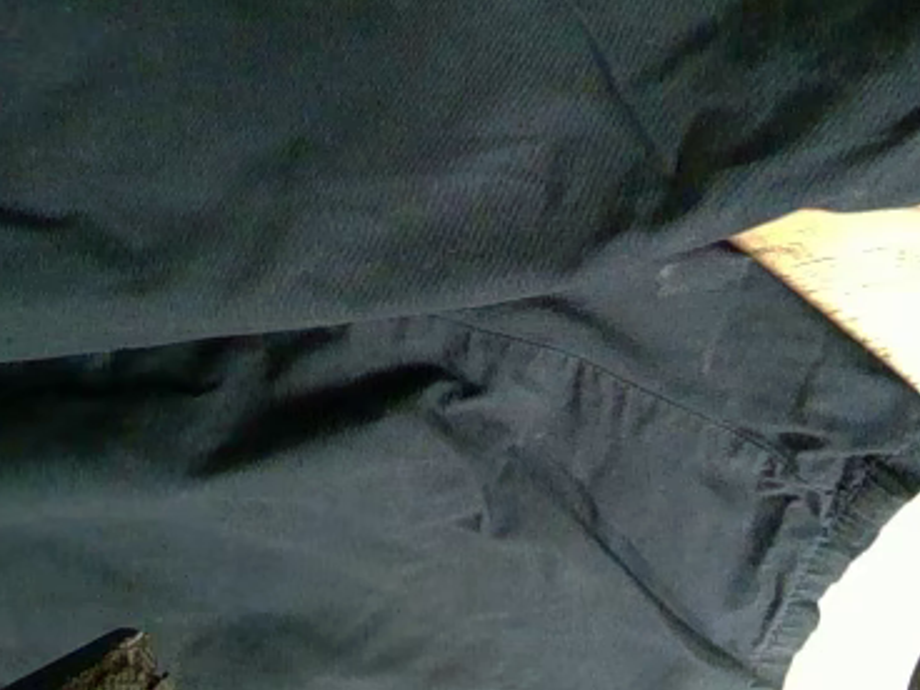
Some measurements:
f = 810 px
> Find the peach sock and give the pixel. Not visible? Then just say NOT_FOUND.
NOT_FOUND
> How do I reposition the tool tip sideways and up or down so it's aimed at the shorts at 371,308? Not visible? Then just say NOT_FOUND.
3.2 cm to the left, 1.9 cm up
